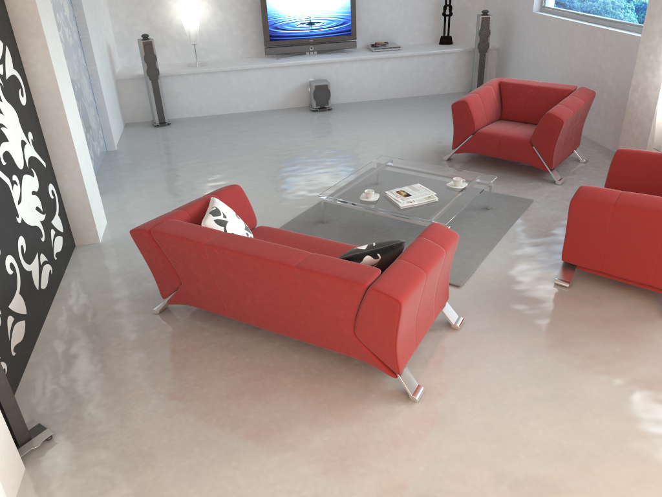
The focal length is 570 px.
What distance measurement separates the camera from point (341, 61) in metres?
8.16

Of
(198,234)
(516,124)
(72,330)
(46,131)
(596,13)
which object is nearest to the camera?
(198,234)

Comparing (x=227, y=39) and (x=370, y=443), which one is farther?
(x=227, y=39)

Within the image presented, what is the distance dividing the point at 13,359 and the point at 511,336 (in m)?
2.96

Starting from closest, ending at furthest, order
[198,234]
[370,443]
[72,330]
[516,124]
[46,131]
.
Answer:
1. [370,443]
2. [198,234]
3. [72,330]
4. [46,131]
5. [516,124]

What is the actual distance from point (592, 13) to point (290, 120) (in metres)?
3.88

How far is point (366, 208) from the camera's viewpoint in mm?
4601

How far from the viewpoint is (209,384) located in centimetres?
327

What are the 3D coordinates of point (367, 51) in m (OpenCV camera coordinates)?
(0.54, -2.92, 8.52)

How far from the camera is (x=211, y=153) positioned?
6.77m

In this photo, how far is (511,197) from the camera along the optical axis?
17.5ft

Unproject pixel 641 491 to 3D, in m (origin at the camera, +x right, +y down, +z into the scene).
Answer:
(1.38, 1.08, 2.55)

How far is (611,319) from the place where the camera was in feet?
12.0

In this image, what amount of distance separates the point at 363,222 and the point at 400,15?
197 inches

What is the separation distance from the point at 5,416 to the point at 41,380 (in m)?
0.60

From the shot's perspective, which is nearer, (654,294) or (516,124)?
(654,294)

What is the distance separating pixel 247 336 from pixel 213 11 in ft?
19.9

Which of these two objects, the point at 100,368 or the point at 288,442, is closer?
the point at 288,442

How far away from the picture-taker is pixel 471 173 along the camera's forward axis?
16.8ft

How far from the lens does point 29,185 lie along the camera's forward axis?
3.93 m

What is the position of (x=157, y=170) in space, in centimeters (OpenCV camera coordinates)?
(-192, -86, 634)

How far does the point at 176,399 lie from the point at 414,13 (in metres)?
7.36

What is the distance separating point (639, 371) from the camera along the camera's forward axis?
3225 millimetres
